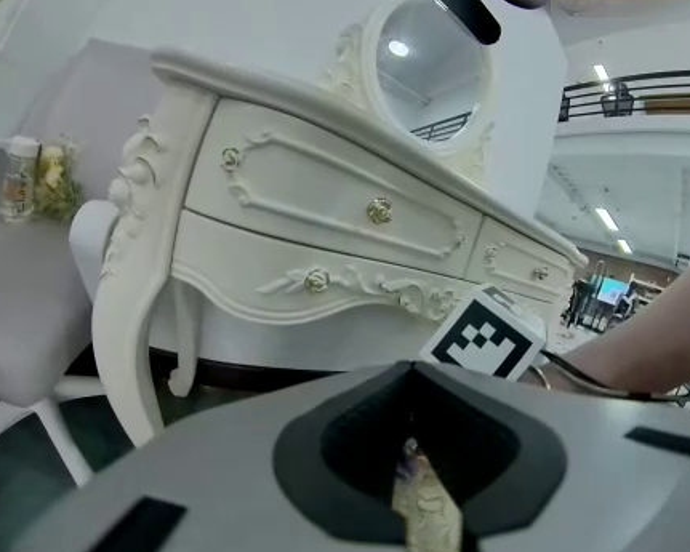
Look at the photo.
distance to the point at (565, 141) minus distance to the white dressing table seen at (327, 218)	1.64m.
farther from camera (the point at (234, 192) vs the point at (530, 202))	The point at (530, 202).
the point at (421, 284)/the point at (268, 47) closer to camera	The point at (421, 284).
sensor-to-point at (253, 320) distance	0.27m.
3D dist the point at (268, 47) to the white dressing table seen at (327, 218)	0.60m.
